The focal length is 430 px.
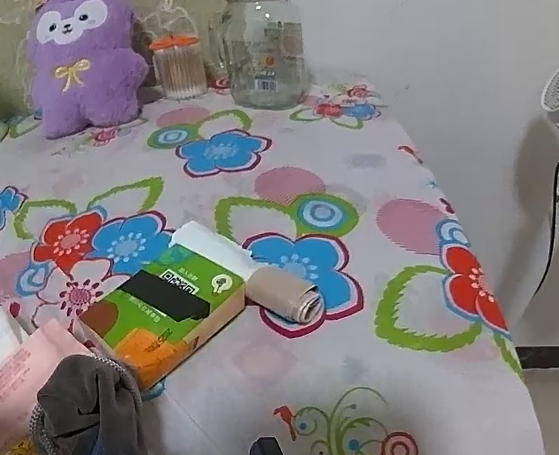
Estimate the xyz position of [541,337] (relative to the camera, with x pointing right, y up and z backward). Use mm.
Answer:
(699, -222, -963)

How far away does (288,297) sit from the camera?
216 mm

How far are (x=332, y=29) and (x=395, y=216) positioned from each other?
35.7 centimetres

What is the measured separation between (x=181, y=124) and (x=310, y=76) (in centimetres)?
20.7

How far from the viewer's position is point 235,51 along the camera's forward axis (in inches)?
16.93

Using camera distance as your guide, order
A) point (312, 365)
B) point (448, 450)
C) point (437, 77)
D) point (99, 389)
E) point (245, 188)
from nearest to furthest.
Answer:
point (99, 389)
point (448, 450)
point (312, 365)
point (245, 188)
point (437, 77)

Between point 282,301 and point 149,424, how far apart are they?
0.292 ft

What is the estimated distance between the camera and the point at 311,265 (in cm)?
26.0

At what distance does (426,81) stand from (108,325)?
0.566 meters

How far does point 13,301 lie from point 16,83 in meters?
0.464

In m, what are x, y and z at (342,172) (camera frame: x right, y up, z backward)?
(0.052, 0.046, -0.350)

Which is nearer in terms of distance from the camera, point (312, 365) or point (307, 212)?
point (312, 365)

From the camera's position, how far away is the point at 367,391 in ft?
0.626

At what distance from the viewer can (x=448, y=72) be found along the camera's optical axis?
1.902 ft

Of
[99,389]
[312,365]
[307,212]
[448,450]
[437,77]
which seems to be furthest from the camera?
[437,77]

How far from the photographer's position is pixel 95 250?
279mm

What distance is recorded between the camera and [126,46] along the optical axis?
460mm

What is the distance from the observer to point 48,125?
450mm

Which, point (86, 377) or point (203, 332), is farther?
point (203, 332)

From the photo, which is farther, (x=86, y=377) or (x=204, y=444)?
(x=204, y=444)

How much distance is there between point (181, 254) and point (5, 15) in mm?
521

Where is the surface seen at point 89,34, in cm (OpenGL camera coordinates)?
(-19.5, 23.2, -42.9)

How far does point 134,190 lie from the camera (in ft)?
1.114
